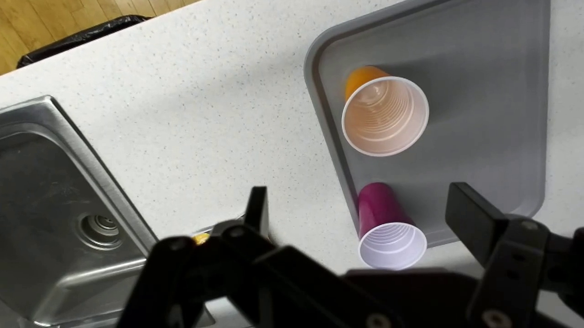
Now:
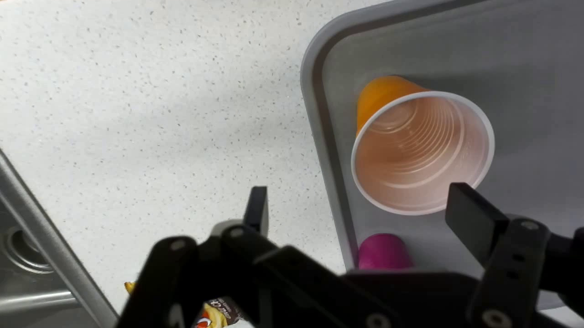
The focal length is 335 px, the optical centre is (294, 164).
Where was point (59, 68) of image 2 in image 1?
[132, 83]
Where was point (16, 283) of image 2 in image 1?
[86, 260]
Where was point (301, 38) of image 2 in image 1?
[302, 46]
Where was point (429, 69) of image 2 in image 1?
[393, 59]
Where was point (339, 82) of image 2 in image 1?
[331, 74]
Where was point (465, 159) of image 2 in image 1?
[416, 117]
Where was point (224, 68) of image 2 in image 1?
[249, 72]
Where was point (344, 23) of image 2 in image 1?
[330, 33]
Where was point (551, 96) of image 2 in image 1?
[481, 69]
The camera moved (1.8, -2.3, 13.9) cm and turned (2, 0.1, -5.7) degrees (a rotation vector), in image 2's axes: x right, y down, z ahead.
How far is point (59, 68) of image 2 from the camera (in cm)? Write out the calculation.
In image 1: (132, 83)
Lens distortion: small
With the camera's turn undone = (132, 83) rotated by (-2, -0.1, 5.7) degrees = (141, 80)
Disparity in x = 141 − 59 = 82 px
Pixels from centre = 141 − 294 = -153 px
Depth = (focal length × move right − pixels from centre × move ahead) ÷ disparity = (335 × 1.8 − (-153) × 13.9) ÷ 82 = (603 − (-2126.7)) ÷ 82 = 2729.7 ÷ 82 = 33.3 cm
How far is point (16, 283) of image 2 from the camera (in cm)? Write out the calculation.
In image 1: (86, 260)
Lens distortion: small
With the camera's turn undone = (86, 260) rotated by (-2, -0.1, 5.7) degrees = (74, 251)
Disparity in x = 74 − 16 = 58 px
Pixels from centre = 74 − 294 = -220 px
Depth = (focal length × move right − pixels from centre × move ahead) ÷ disparity = (335 × 1.8 − (-220) × 13.9) ÷ 58 = (603 − (-3058)) ÷ 58 = 3661 ÷ 58 = 63.1 cm
